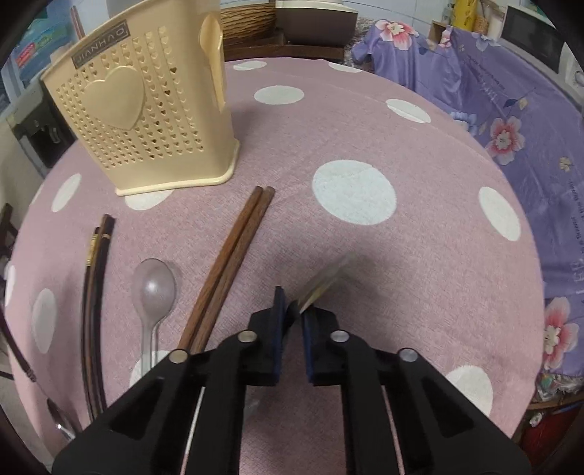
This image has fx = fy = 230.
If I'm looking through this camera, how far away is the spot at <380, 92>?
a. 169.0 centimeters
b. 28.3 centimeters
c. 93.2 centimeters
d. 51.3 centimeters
b
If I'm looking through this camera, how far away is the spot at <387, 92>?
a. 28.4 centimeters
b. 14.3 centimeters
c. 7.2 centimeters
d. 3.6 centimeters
a
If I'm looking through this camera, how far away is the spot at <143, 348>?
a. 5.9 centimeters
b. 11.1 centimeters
b
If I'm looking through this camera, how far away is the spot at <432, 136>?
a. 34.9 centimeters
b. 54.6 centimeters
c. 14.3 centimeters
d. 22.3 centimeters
d
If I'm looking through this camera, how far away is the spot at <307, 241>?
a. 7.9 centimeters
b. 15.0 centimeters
b
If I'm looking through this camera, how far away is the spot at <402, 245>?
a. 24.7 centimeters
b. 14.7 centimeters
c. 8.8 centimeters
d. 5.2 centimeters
b
